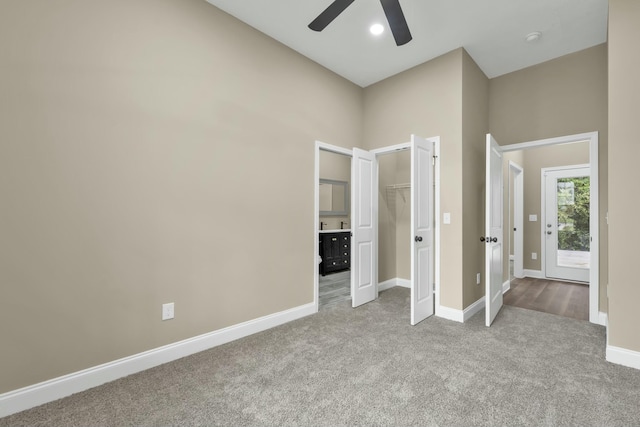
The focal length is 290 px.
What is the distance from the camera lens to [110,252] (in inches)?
80.9

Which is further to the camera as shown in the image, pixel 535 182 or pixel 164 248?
pixel 535 182

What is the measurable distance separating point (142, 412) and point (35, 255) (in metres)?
1.15

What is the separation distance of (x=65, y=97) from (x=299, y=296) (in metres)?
2.66

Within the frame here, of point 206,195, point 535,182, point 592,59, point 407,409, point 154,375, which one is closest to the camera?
point 407,409

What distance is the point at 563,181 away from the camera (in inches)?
211

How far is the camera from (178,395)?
188 centimetres

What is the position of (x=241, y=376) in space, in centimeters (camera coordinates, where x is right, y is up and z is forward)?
(-57, -118, 211)

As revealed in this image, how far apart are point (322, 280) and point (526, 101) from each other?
398cm

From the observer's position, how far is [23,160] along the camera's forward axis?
1.75m

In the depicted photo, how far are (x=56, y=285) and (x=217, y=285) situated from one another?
1.09 metres

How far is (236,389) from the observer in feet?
6.38

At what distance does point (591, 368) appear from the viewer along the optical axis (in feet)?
7.27

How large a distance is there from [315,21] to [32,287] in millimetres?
2578

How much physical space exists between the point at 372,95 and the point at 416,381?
3575 mm

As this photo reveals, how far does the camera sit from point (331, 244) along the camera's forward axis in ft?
18.7

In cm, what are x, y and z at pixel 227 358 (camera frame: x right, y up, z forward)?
(-75, -118, 238)

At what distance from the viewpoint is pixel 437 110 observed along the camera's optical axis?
11.3 ft

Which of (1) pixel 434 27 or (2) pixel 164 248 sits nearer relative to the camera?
(2) pixel 164 248

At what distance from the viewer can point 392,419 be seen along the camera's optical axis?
65.1 inches

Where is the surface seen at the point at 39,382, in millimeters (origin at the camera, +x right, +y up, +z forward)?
(-1725, -1039, 1795)

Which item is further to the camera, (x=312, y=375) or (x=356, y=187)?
(x=356, y=187)

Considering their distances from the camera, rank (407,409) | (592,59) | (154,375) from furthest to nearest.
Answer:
(592,59) > (154,375) > (407,409)
